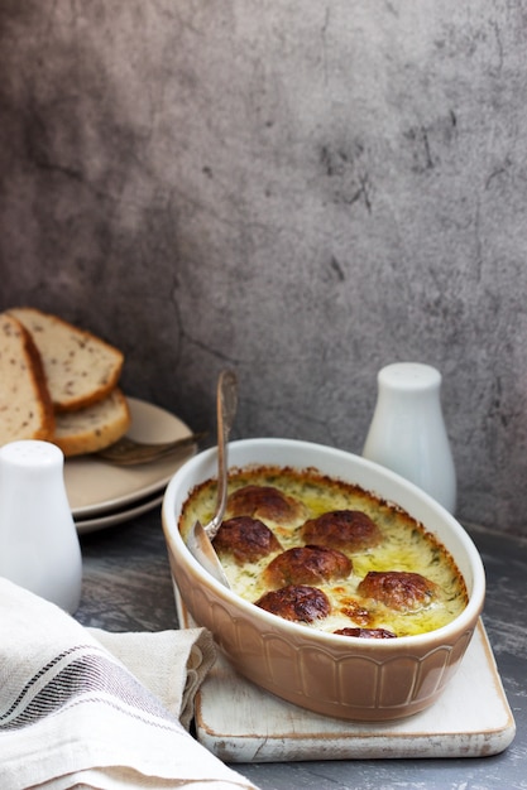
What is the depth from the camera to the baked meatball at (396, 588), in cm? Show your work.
Opposite edges: (357, 588), (434, 593)
Actual size across the view ≈ 4.6 cm
Apparent size = sqrt((434 - 357)^2 + (593 - 588)^2) = 77 px
Focal length ≈ 1670 px
Depth = focal length * actual size / apparent size = 1670 * 4.6 / 77 = 99.8 cm
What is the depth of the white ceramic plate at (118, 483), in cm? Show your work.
Opposite edges: (74, 518), (176, 416)
Actual size across the view ≈ 10.8 cm
Apparent size = sqrt((176 - 74)^2 + (518 - 416)^2) = 144 px
Depth = focal length * actual size / apparent size = 1670 * 10.8 / 144 = 125.2 cm
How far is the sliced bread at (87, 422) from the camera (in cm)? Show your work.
Opposite edges: (53, 442), (129, 409)
Actual size across the view ≈ 6.3 cm
Apparent size = sqrt((129 - 53)^2 + (442 - 409)^2) = 83 px
Depth = focal length * actual size / apparent size = 1670 * 6.3 / 83 = 126.8 cm
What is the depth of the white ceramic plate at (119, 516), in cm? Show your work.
Opposite edges: (76, 530), (161, 501)
Actual size across the view ≈ 6.4 cm
Apparent size = sqrt((161 - 76)^2 + (530 - 501)^2) = 90 px
Depth = focal length * actual size / apparent size = 1670 * 6.4 / 90 = 118.8 cm
